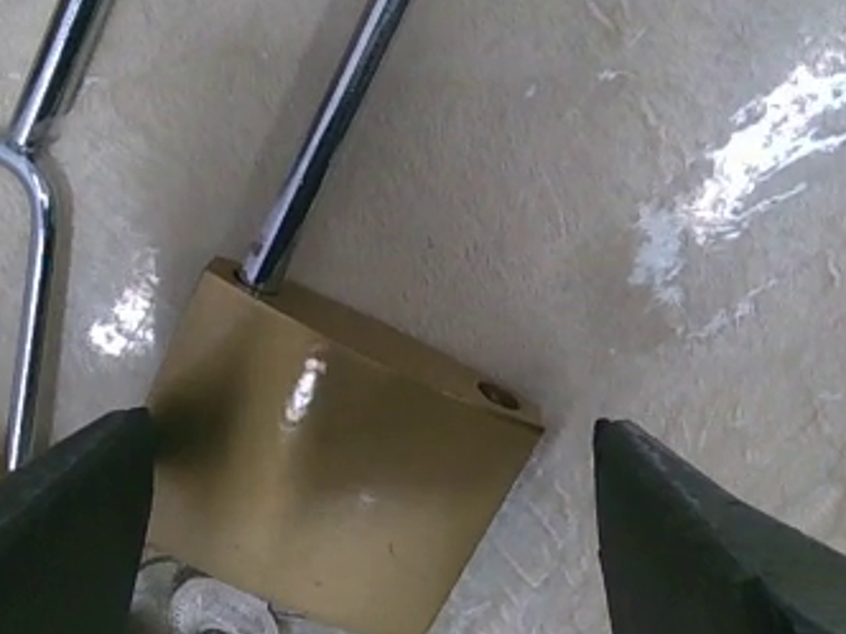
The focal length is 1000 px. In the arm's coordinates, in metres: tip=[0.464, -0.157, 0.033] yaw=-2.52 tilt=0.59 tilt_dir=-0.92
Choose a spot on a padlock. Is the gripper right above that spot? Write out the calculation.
Padlock: at (340, 464)
Spot straight below the gripper: (371, 439)
Error right in the image ≈ -0.005 m
Error up in the image ≈ -0.003 m
Image right, in the arm's axes = (cos(yaw), sin(yaw)) = (cos(-2.52), sin(-2.52)) = (-0.813, -0.582)
Image up, in the arm's axes = (-sin(yaw), cos(yaw)) = (0.582, -0.813)
Move = error right × image right + error up × image up = -0.005 × (-0.813, -0.582) + (-0.003) × (0.582, -0.813) = (0.002, 0.005) m
Goal = tip + move = (0.464, -0.157) + (0.002, 0.005) = (0.466, -0.152) m
Distance to move = √(0.002² + 0.005²) = 0.005 m
Lined up (within 0.02 m)? 0.005 < 0.02, so yes
